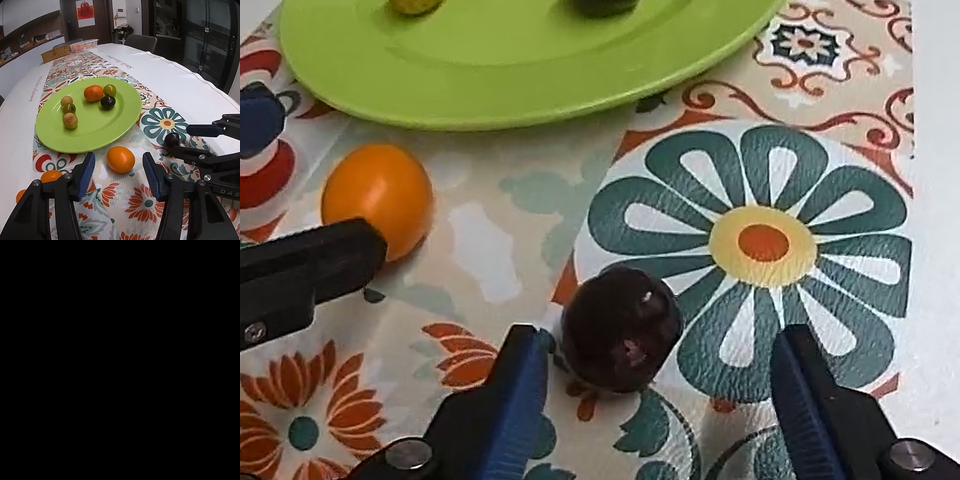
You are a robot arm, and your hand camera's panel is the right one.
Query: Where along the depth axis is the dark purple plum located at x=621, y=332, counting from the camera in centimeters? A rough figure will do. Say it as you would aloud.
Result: thirteen centimetres
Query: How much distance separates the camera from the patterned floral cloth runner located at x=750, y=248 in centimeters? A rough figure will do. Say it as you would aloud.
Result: sixteen centimetres
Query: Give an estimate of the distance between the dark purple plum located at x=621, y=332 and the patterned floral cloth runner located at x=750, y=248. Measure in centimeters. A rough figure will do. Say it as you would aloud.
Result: five centimetres
